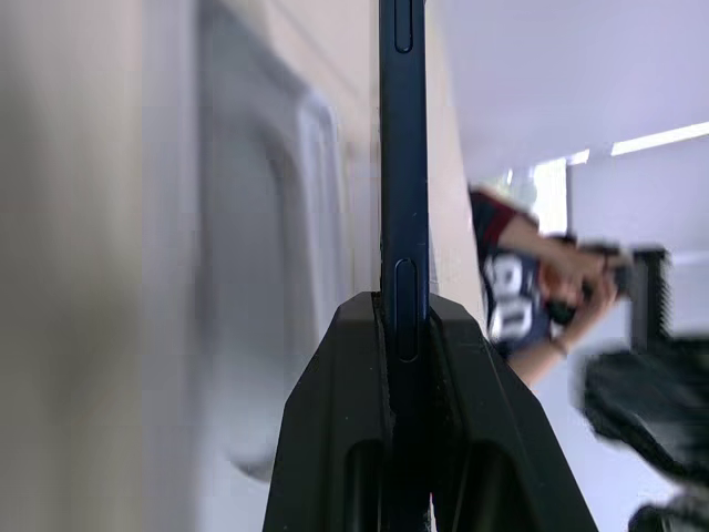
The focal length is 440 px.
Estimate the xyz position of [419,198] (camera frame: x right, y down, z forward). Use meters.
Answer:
(0.012, -0.013, 0.081)

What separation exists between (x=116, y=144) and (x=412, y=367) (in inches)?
4.32

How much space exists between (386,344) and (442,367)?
0.48 inches

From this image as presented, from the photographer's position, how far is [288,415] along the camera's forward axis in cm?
6.3

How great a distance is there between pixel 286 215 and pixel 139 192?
0.264 ft

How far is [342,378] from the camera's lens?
0.210ft

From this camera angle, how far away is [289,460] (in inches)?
2.27

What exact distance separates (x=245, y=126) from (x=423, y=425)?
0.153 meters

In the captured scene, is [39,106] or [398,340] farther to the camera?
[39,106]

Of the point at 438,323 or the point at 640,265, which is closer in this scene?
the point at 438,323

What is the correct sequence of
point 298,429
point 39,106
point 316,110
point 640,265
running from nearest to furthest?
point 298,429
point 39,106
point 640,265
point 316,110

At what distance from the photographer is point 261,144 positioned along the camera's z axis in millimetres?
196

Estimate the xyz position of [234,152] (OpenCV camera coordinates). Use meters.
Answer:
(-0.049, -0.047, 0.176)

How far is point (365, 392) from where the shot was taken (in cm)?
6.2

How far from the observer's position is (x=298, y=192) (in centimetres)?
21.9

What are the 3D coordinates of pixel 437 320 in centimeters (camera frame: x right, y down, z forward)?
(1.5, 0.9, 7.8)

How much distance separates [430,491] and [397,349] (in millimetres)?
24

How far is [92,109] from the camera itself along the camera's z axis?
12.2 cm

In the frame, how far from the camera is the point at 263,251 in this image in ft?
0.603

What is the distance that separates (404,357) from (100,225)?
94 mm

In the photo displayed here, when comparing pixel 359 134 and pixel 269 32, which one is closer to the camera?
pixel 269 32

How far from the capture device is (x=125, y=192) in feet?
0.421

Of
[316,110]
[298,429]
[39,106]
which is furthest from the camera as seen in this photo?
[316,110]
